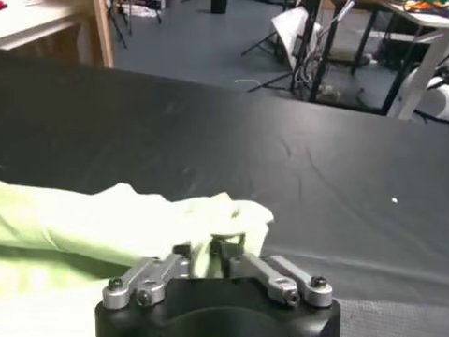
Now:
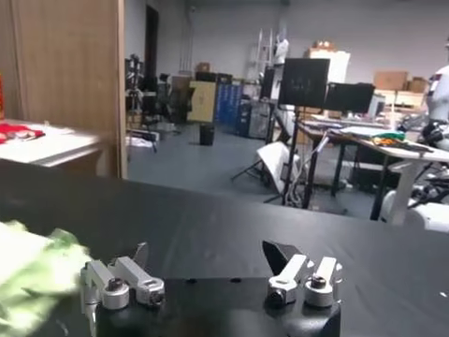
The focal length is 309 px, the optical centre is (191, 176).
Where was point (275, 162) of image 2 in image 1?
[290, 33]
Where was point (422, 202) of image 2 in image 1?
[446, 82]
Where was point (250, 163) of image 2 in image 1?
[264, 35]
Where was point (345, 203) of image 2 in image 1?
[364, 82]
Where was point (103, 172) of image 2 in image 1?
[85, 51]
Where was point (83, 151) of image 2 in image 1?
[54, 26]
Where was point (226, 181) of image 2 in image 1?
[236, 56]
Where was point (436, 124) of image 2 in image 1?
out of view
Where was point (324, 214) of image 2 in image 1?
[301, 104]
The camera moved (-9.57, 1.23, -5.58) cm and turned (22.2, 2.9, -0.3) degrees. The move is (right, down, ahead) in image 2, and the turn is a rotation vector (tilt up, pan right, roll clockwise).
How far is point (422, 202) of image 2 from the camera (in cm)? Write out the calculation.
Match in image 1: (446, 82)
Lens distortion: small
With the camera's turn undone = (446, 82) rotated by (-22.2, -2.9, 0.3) degrees = (412, 207)
Disparity in x = 412 - 422 = -10 px
Pixels from centre = 412 - 191 = 221 px
Depth = (focal length * move right - pixels from centre * move ahead) / disparity = (309 * (-9.57) - 221 * (-5.58)) / (-10) = (-2957.13 - (-1233.18)) / (-10) = -1723.95 / (-10) = 172.4 cm
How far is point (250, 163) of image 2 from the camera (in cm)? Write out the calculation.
Match in image 1: (264, 35)
Lens distortion: small
With the camera's turn undone = (264, 35) rotated by (-22.2, -2.9, 0.3) degrees = (242, 164)
Disparity in x = 242 - 250 = -8 px, too small to triangulate
Depth ~ 434.7 cm
